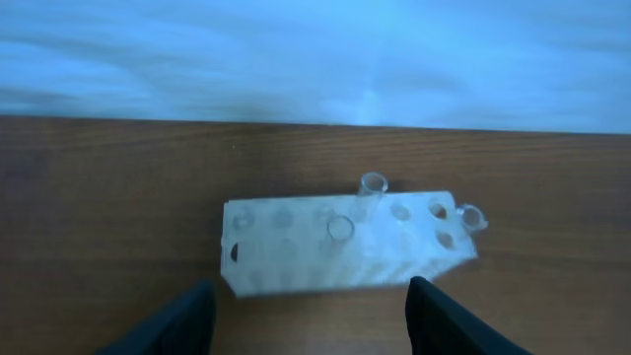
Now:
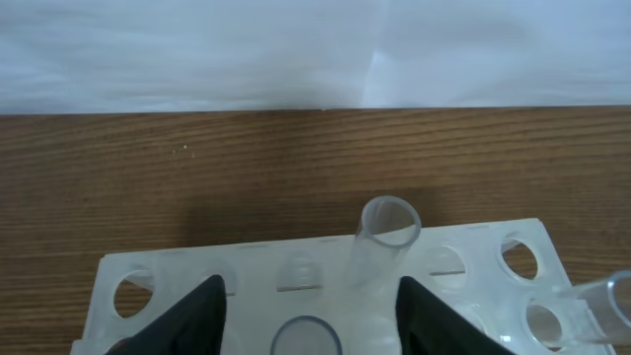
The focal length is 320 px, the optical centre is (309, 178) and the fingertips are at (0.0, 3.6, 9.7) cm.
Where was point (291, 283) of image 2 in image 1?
[321, 220]
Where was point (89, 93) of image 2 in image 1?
[167, 106]
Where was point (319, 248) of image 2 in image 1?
[335, 202]
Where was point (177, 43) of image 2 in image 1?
[237, 79]
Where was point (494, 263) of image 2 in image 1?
[424, 212]
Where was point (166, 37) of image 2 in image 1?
[230, 75]
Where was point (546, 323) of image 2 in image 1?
[446, 239]
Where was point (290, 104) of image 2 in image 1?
[306, 120]
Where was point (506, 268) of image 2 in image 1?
[430, 214]
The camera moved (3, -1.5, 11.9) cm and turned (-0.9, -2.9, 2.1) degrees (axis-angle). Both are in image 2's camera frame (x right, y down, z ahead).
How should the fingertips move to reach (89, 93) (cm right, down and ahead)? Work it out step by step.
Match in image 1: (167, 106)
Lens distortion: small
Corrected for the turn = (167, 106) rotated by (0.9, 2.9, -2.1) degrees = (183, 107)
Disparity in x = 183 - 89 = 94 px
Pixels from centre = 183 - 309 = -126 px
Depth = (focal length × move right - pixels from centre × move ahead) / disparity = (320 × 3 - (-126) × 11.9) / 94 = (960 - (-1499.4)) / 94 = 2459.4 / 94 = 26.2 cm
Right of the camera ≈ -18.3 cm
Down from the camera ≈ -7.1 cm
Offset = (right, down, depth) - fingertips = (-18.3, -7.1, 26.2) - (0.0, 3.6, 9.7) = (-18.3, -10.7, 16.5) cm
If I closed now, would that point be between the fingertips? no
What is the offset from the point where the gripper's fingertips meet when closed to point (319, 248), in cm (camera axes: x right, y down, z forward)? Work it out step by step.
Match in image 1: (335, 202)
Lens distortion: small
Corrected for the turn = (335, 202) rotated by (0.9, 2.9, -2.1) degrees = (352, 196)
Disparity in y = 196 - 248 = -52 px
Pixels from centre = 196 - 178 = 18 px
Depth = (focal length × move down - pixels from centre × move ahead) / disparity = (320 × (-1.5) - 18 × 11.9) / (-52) = (-480 - 214.2) / (-52) = -694.2 / (-52) = 13.4 cm
Right of the camera = (x - centre x) × depth / focal length = (319 - 309) × 13.4 / 320 = 0.4 cm
Down from the camera = (y - centre y) × depth / focal length = (248 - 178) × 13.4 / 320 = 2.9 cm
Offset = (right, down, depth) - fingertips = (0.4, 2.9, 13.4) - (0.0, 3.6, 9.7) = (0.4, -0.7, 3.7) cm
If I closed now, would that point be between the fingertips? no
